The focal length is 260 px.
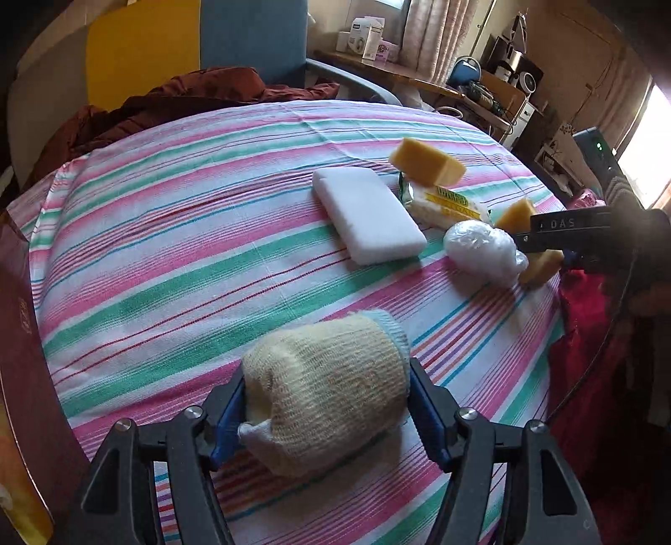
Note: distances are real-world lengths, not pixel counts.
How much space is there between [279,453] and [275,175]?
0.208 meters

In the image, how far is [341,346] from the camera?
92 millimetres

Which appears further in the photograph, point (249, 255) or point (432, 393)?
point (249, 255)

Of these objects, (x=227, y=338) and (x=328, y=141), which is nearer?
(x=227, y=338)

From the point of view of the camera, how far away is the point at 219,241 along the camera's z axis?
6.25 inches

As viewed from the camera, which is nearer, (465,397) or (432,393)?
(432,393)

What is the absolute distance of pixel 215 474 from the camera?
8.8cm

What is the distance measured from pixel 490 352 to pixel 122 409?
0.228 meters

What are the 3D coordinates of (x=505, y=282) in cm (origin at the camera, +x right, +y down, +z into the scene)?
(13.8, -0.9, 17.0)

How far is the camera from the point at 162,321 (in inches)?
4.84

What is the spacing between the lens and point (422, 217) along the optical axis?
202mm

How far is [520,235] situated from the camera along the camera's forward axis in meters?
0.171

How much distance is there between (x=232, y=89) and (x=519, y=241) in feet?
1.633

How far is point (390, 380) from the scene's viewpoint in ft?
0.295

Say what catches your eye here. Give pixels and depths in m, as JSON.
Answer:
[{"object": "rolled beige knit sock", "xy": [325, 390], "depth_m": 0.082}, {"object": "striped cloth", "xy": [176, 234], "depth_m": 0.156}, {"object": "brown garment", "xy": [176, 100], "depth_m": 0.286}]

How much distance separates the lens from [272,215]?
181 millimetres

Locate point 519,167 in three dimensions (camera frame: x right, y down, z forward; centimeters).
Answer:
(44.2, -29.4, 42.9)

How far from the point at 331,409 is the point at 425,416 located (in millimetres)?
32
